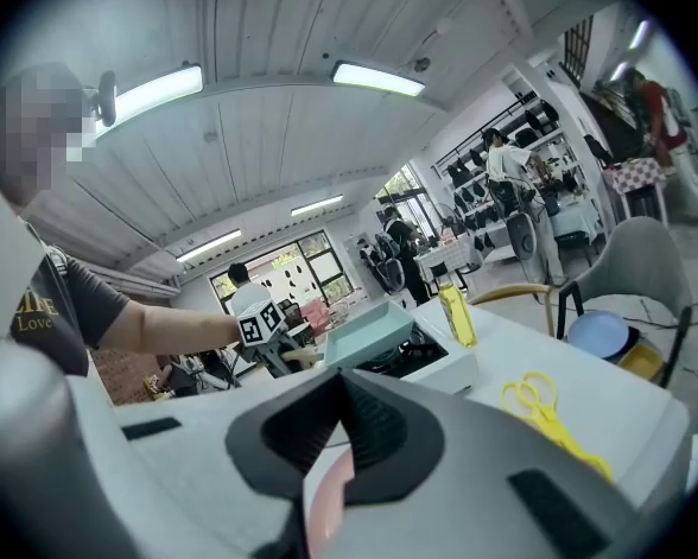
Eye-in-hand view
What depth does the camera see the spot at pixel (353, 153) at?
roughly 2998 mm
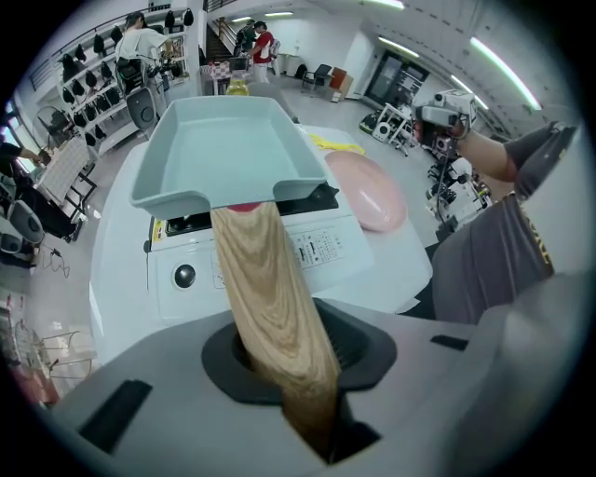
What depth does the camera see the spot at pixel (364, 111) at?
roughly 3376 mm
